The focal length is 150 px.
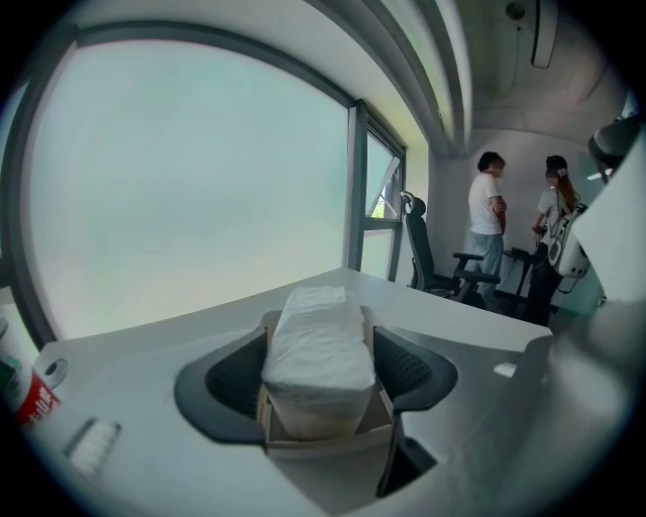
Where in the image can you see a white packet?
[315, 348]

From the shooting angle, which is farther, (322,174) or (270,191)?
(322,174)

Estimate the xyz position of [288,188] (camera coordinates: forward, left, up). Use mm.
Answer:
(684, 167, 328)

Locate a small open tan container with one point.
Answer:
(328, 444)

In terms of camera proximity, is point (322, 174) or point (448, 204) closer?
point (322, 174)

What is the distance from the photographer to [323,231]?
91.3cm

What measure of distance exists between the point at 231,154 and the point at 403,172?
1675 millimetres

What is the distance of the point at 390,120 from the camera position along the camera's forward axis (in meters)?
0.940

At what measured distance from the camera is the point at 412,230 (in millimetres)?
821

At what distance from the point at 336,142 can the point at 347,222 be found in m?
0.534

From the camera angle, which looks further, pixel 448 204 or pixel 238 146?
pixel 448 204

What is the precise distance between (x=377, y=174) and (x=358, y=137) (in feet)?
2.190

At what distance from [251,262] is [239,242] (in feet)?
0.332

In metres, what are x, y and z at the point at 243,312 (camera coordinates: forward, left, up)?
(0.264, 0.153, -0.108)

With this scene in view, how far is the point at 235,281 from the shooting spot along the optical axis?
59.4 centimetres

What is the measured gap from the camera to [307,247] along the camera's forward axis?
0.849 meters

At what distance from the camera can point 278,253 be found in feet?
2.367

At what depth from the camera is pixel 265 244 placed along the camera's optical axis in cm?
66.7

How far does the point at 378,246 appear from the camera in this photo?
150.8 cm
